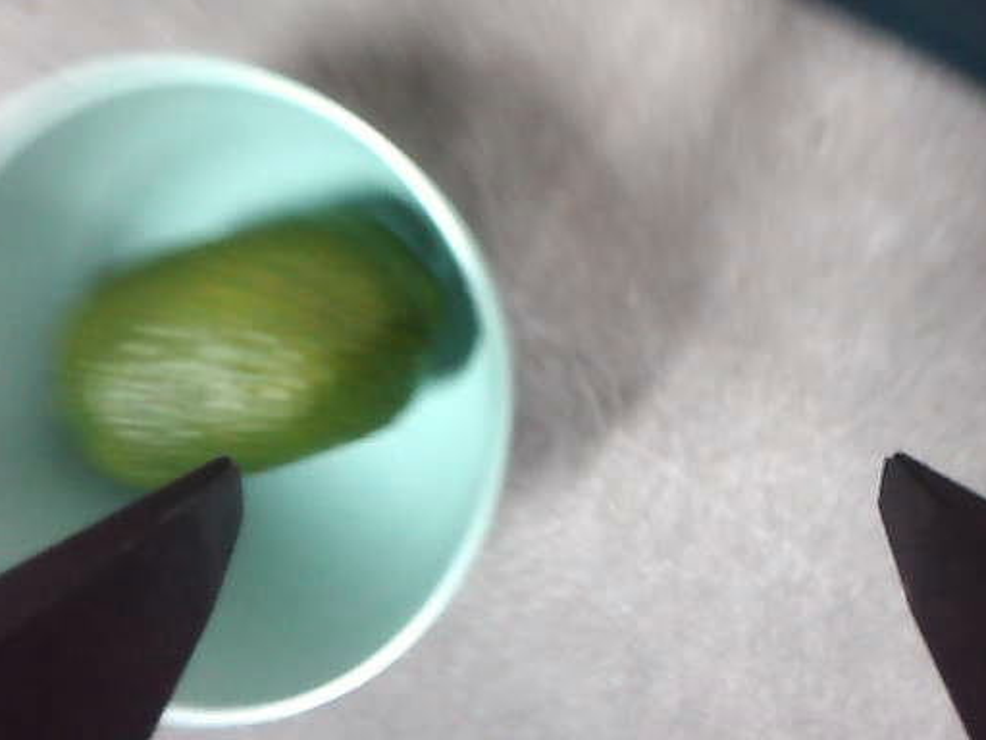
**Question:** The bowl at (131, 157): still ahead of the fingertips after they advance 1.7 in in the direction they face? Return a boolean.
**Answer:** True

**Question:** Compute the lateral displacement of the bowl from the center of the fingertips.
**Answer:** Left: 3.4 in

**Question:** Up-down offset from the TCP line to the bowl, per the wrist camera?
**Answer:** Up: 1.2 in

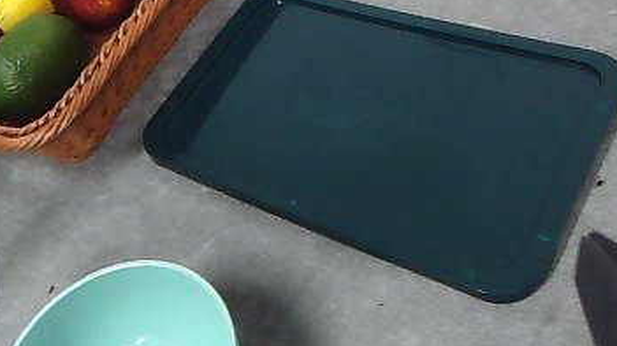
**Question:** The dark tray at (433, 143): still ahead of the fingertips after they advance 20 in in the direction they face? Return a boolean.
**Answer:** False

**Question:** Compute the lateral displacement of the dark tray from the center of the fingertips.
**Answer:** Right: 3.3 in

